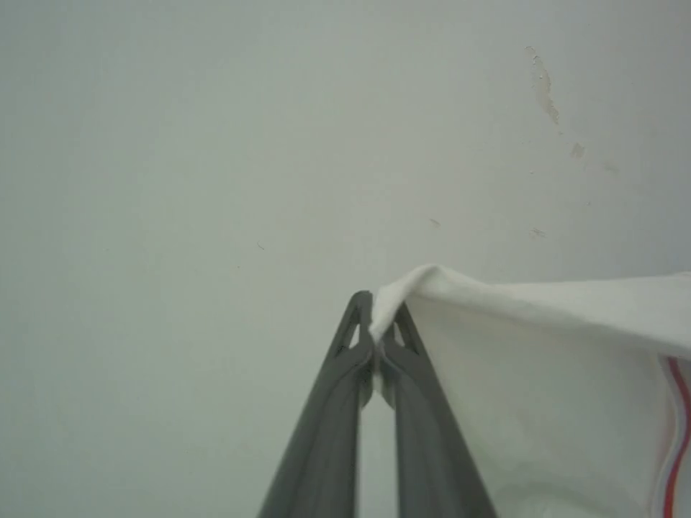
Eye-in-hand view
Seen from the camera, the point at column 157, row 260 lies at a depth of 413mm.
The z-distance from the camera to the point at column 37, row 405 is 461mm.
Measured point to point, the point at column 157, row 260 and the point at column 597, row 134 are 542mm apart.
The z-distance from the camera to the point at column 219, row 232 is 411mm.
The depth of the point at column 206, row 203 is 406mm.
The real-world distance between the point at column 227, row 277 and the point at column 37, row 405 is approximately 289mm.
